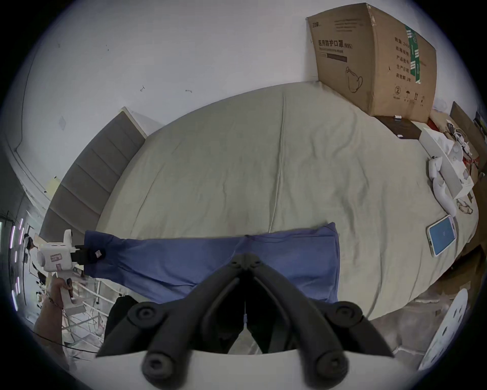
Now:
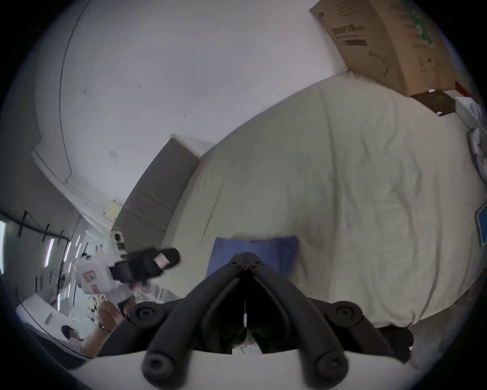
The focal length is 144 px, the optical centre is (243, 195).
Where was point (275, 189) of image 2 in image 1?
[213, 177]
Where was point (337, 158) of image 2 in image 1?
[282, 154]
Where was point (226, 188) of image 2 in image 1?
[164, 171]
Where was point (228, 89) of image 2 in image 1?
[191, 71]
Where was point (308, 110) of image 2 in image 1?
[264, 107]
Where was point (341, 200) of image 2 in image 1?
[279, 195]
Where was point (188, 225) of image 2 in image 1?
[121, 209]
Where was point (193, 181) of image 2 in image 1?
[133, 162]
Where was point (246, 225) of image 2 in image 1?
[179, 212]
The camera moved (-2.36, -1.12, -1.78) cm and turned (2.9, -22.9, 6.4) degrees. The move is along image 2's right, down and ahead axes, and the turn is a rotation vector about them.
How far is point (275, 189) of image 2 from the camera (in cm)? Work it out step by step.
In image 1: (213, 177)
Lens distortion: small
With the camera's turn undone = (213, 177) rotated by (-2.9, 22.9, -6.4) degrees = (270, 185)
Disparity in x = 270 - 275 = -5 px, too small to triangulate
Estimated depth ≈ 42.5 cm
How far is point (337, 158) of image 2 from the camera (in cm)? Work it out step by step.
In image 1: (282, 154)
Lens distortion: too large to triangulate
Estimated depth ≈ 32.6 cm
